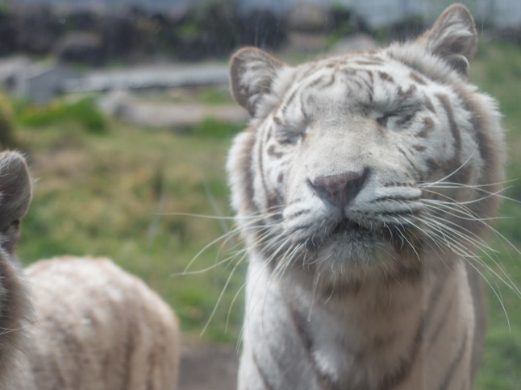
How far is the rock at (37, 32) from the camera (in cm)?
423.8
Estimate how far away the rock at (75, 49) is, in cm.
450.8
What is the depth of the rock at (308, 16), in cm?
301.0
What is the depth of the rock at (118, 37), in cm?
435.9
